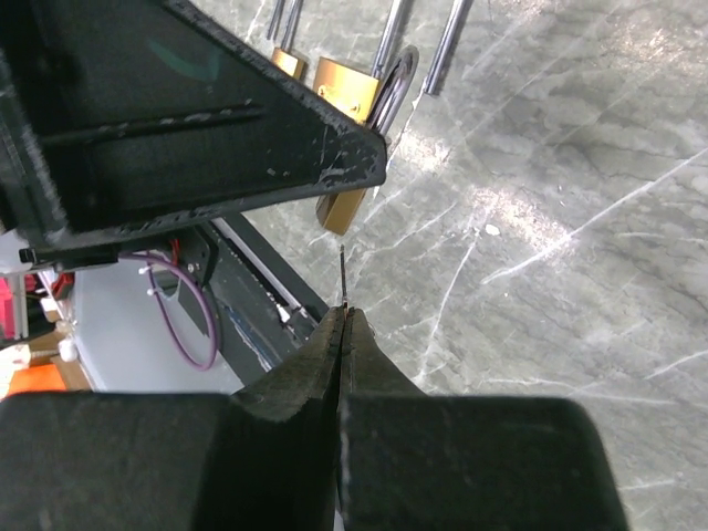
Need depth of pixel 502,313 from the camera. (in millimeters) 254mm
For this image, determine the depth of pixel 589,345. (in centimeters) 22.5cm
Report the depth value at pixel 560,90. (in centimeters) 21.4cm
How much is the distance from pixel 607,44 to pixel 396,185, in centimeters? 13.8cm
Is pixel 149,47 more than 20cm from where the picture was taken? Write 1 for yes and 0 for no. 0
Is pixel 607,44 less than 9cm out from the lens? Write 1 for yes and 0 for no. 0
